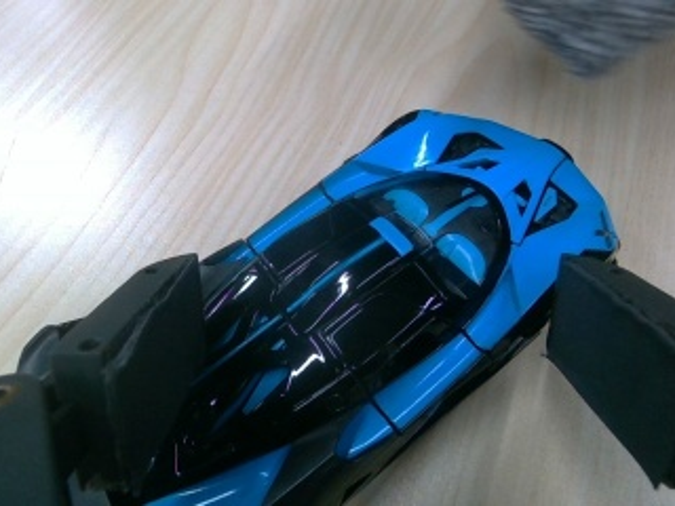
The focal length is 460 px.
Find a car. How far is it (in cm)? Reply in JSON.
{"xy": [378, 300], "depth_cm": 9.5}
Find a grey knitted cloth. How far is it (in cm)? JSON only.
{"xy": [591, 30], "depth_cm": 12.9}
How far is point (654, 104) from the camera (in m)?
0.152
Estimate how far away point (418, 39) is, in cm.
18.4
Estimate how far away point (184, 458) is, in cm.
9.0
